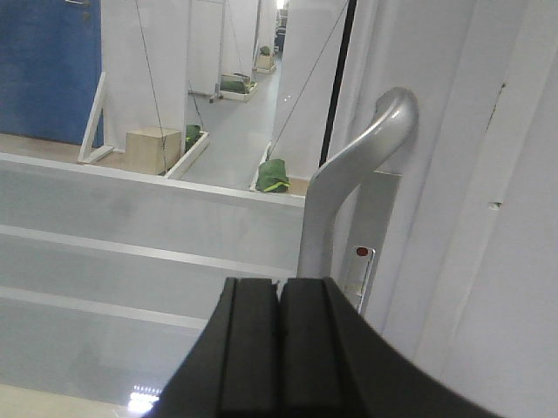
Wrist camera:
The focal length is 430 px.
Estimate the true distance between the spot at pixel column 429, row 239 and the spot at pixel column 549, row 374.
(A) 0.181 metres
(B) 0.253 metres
(A) 0.181 metres
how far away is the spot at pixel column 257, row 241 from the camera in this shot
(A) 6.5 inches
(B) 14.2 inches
(B) 14.2 inches
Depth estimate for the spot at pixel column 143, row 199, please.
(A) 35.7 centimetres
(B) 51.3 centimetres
(A) 35.7 centimetres
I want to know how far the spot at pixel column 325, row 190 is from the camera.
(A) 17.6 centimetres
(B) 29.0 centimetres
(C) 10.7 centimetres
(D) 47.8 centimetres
(B) 29.0 centimetres
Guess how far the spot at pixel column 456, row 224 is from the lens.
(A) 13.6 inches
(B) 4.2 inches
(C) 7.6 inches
(A) 13.6 inches
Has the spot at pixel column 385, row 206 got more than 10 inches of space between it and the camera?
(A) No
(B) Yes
(B) Yes
